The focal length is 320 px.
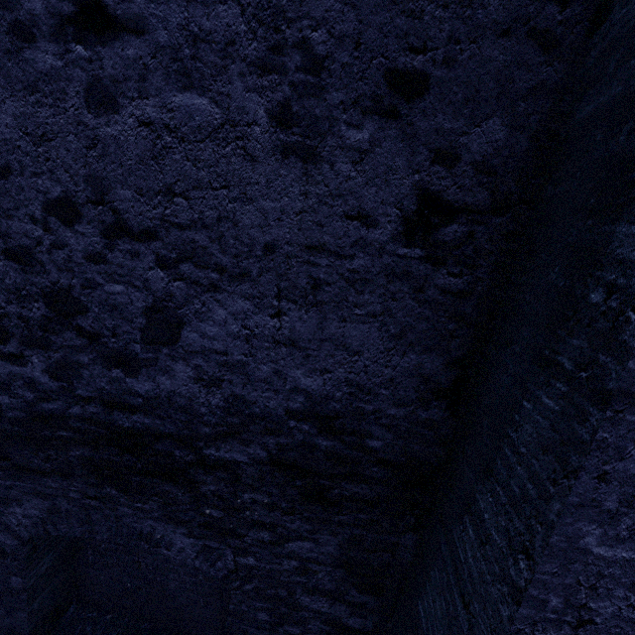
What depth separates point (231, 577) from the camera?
2119 millimetres

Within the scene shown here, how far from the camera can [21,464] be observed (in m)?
1.96

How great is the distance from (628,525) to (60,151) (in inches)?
105

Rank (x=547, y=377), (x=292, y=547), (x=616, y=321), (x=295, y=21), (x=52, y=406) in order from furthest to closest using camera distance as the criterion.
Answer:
1. (x=292, y=547)
2. (x=52, y=406)
3. (x=295, y=21)
4. (x=547, y=377)
5. (x=616, y=321)

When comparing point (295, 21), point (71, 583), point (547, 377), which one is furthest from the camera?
point (71, 583)

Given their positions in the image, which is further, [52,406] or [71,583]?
[71,583]

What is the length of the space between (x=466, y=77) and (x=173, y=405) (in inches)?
85.3

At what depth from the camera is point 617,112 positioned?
3.51ft

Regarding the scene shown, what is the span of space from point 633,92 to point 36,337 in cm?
279

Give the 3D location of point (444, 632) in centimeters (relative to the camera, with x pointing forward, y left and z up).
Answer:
(149, -59, -148)

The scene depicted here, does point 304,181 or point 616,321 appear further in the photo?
point 304,181

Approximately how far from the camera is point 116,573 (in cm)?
268

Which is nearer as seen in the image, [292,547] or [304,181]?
[304,181]

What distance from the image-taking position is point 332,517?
1964 millimetres

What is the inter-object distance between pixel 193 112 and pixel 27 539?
284 centimetres

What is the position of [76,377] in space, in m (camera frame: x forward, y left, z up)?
(1.79, 1.36, -0.34)

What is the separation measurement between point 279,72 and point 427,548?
2.62 m

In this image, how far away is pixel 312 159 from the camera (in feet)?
4.81

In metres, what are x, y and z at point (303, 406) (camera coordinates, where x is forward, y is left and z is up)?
(1.78, 0.08, -0.50)

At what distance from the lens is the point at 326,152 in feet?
4.78

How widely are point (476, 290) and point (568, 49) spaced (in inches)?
41.2

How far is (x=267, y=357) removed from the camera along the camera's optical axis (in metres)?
1.72

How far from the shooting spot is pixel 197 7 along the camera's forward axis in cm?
134
